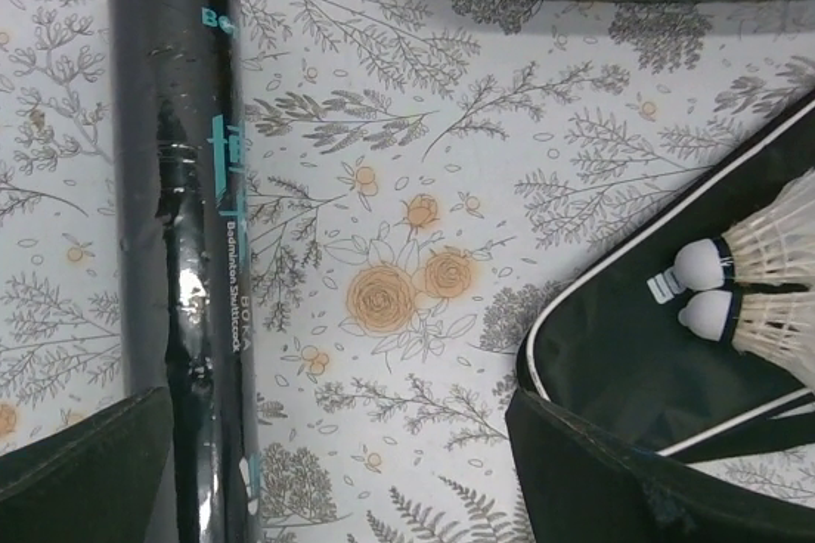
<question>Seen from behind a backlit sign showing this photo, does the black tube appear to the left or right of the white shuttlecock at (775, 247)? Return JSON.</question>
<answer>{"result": "right"}</answer>
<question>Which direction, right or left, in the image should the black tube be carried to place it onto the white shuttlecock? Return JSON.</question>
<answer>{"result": "right"}</answer>
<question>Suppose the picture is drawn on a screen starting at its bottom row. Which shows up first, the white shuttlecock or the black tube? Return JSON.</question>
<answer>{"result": "the white shuttlecock"}</answer>
